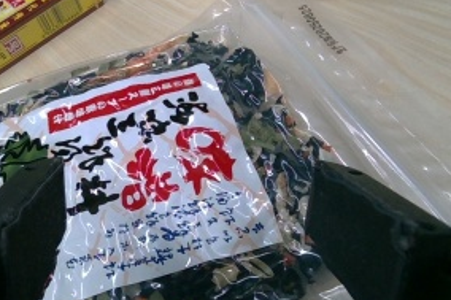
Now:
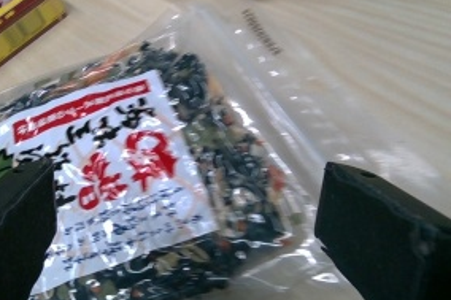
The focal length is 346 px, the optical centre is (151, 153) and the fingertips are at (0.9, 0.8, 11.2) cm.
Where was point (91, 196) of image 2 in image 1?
[136, 195]
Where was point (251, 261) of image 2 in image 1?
[326, 281]
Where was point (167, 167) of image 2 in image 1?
[223, 168]
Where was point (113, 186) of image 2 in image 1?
[162, 186]
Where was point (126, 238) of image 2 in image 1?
[177, 245]
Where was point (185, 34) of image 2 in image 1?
[235, 28]
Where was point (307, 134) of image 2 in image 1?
[381, 141]
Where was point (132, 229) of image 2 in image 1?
[184, 235]
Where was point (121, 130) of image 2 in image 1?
[170, 126]
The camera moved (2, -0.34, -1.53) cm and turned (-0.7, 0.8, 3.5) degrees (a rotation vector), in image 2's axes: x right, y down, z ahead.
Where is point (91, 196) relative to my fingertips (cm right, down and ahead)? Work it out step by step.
In image 1: (136, 195)
Lens distortion: small
Without the rotation = (136, 195) rotated by (0.7, -0.8, -3.5) degrees = (134, 192)
Disparity in x = 134 - 91 = 43 px
Pixels from centre = 134 - 151 = -17 px
Depth = (focal length * move right - pixels from centre * move ahead) / disparity = (346 * 2 - (-17) * (-1.53)) / 43 = (692 - 26.01) / 43 = 665.99 / 43 = 15.5 cm
Right of the camera = (x - centre x) * depth / focal length = (91 - 151) * 15.5 / 346 = -2.7 cm
Down from the camera = (y - centre y) * depth / focal length = (196 - 153) * 15.5 / 346 = 1.9 cm
Offset = (right, down, depth) - fingertips = (-2.7, 1.9, 15.5) - (0.9, 0.8, 11.2) = (-3.6, 1.1, 4.3) cm
Is that point where the fingertips would close? no
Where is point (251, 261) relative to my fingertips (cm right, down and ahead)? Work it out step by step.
In image 1: (326, 281)
Lens distortion: small
Without the rotation = (326, 281) rotated by (0.7, -0.8, -3.5) degrees = (327, 265)
Disparity in x = 327 - 251 = 76 px
Pixels from centre = 327 - 151 = 176 px
Depth = (focal length * move right - pixels from centre * move ahead) / disparity = (346 * 2 - 176 * (-1.53)) / 76 = (692 - (-269.28)) / 76 = 961.28 / 76 = 12.6 cm
Right of the camera = (x - centre x) * depth / focal length = (251 - 151) * 12.6 / 346 = 3.6 cm
Down from the camera = (y - centre y) * depth / focal length = (261 - 153) * 12.6 / 346 = 3.9 cm
Offset = (right, down, depth) - fingertips = (3.6, 3.9, 12.6) - (0.9, 0.8, 11.2) = (2.7, 3.1, 1.4) cm
Is that point where the fingertips would close? no
